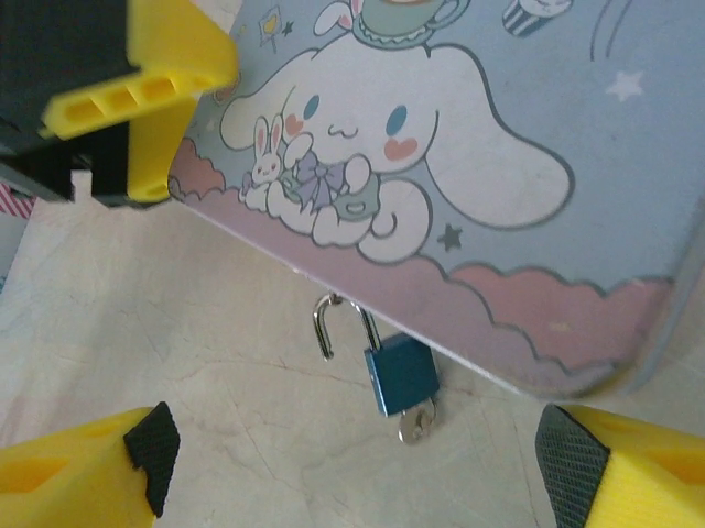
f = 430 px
Q1. I'm checking: pixel column 88, row 200 further than 1m from the camera? (yes/no)
A1. no

Q2. distance camera pixel column 86, row 385
A2. 0.344m

Q3. So how far away from us is pixel column 338, row 338 in this picture?
A3. 0.200m

Q4. Pixel column 433, row 395 and pixel column 204, row 243: which of them is farther from the lens?
A4. pixel column 204, row 243

